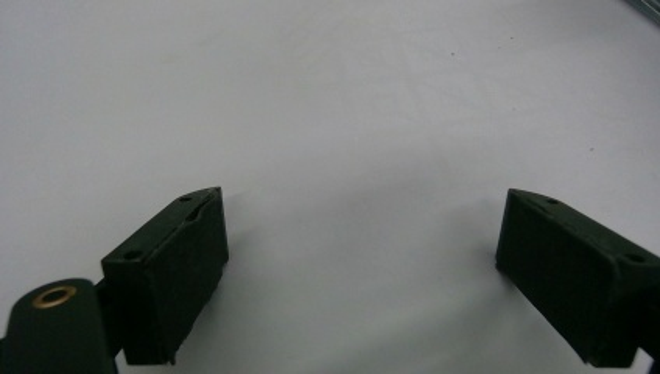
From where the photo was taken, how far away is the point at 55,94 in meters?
0.167

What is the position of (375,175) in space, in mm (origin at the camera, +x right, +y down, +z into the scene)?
(22, -6, 160)

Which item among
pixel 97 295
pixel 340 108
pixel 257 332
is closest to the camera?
pixel 97 295

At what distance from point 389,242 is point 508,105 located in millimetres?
115

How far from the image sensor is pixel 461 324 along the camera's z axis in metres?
0.129

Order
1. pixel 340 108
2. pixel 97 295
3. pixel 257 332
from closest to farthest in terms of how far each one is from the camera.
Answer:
pixel 97 295 → pixel 257 332 → pixel 340 108

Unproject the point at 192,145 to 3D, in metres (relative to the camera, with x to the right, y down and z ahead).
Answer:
(-0.065, -0.020, 0.160)

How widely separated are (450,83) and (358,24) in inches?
2.87

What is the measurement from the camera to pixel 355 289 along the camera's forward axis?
133 mm

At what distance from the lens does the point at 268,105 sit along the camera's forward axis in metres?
0.174

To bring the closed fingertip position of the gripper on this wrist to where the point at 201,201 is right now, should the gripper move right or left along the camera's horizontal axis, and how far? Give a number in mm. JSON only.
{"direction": "left", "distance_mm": 47}

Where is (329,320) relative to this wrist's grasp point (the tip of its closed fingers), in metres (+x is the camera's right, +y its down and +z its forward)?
(-0.010, 0.043, 0.013)

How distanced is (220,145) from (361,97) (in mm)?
80

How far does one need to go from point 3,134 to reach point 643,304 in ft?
0.774

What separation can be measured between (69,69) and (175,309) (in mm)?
162

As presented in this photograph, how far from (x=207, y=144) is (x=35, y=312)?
0.107 meters

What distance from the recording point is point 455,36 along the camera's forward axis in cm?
22.1

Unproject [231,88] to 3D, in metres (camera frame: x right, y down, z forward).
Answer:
(-0.052, -0.052, 0.178)

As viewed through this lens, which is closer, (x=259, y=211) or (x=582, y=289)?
(x=582, y=289)

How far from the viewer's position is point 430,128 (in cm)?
17.8

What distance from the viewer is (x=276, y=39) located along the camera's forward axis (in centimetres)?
20.7

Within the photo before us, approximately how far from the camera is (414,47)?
0.212 meters

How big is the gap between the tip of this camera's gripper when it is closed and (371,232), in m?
0.035

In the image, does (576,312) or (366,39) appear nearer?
(576,312)

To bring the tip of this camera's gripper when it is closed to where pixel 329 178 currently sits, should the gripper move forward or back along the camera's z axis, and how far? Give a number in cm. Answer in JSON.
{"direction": "forward", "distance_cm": 4.2}

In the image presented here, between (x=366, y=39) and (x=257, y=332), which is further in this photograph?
(x=366, y=39)

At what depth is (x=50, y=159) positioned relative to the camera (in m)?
0.151
